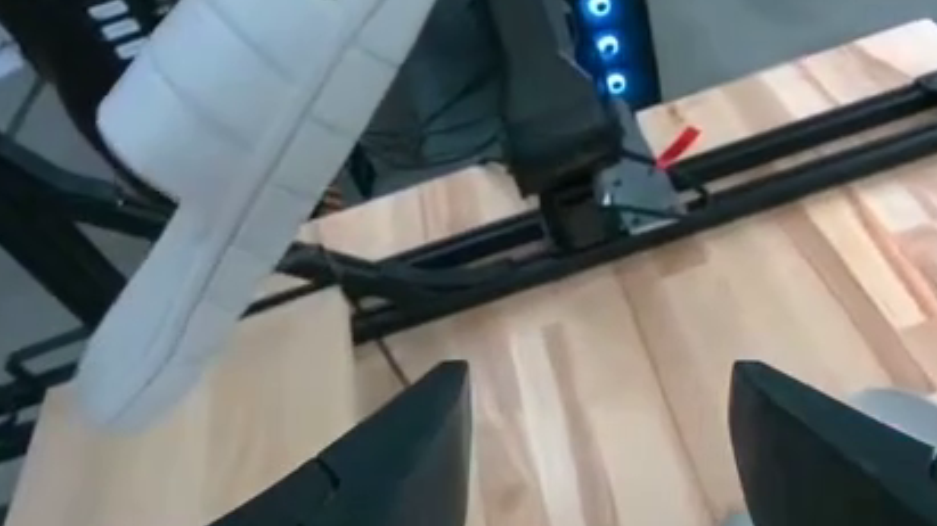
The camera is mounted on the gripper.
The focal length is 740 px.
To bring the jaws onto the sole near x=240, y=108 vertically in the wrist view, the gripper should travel 2.4 cm up.
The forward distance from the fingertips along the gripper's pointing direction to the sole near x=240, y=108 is 11.1 cm.
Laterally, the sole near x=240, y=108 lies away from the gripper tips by 9.6 cm left.
